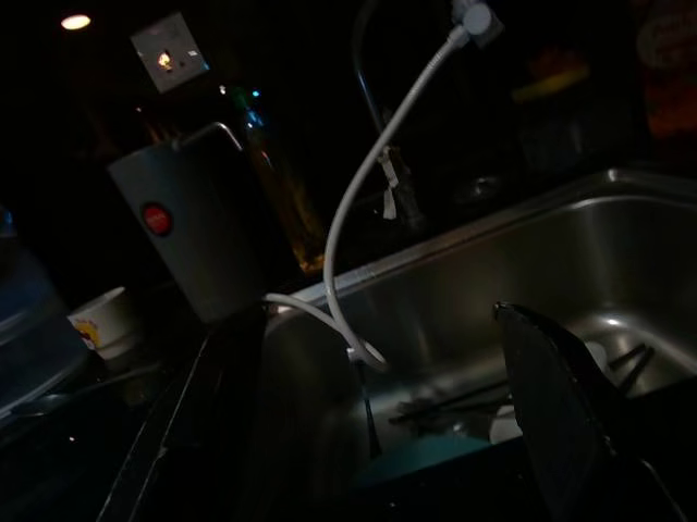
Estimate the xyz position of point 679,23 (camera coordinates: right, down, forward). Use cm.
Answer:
(37.0, -25.4, 49.3)

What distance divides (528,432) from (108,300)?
2.214 feet

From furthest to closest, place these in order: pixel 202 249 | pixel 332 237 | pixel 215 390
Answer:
pixel 202 249 > pixel 332 237 > pixel 215 390

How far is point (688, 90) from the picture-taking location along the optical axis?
20.15 inches

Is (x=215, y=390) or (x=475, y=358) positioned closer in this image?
(x=215, y=390)

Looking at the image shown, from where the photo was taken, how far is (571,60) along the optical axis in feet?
1.861

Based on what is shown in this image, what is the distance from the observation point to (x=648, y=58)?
52.7 centimetres

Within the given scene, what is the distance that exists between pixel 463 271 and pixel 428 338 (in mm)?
110

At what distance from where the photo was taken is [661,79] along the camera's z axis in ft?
1.730

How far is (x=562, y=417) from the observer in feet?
0.249

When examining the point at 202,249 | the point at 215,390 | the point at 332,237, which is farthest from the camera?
the point at 202,249

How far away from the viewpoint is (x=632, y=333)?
56.7 centimetres

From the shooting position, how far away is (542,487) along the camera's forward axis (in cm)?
8.3

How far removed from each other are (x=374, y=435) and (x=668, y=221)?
42.6 centimetres

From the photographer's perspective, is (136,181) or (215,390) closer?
(215,390)

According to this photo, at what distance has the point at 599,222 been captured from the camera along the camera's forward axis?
0.555 meters

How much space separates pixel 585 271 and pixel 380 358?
30.9 centimetres

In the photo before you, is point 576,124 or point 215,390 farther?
point 576,124

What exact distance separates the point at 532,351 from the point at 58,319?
73.9 centimetres

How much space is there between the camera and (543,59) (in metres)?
0.576

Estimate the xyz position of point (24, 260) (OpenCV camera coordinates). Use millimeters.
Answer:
(-479, 14, 652)

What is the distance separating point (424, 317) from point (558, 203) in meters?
0.234

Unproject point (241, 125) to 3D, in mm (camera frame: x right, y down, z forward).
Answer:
(-145, -172, 602)
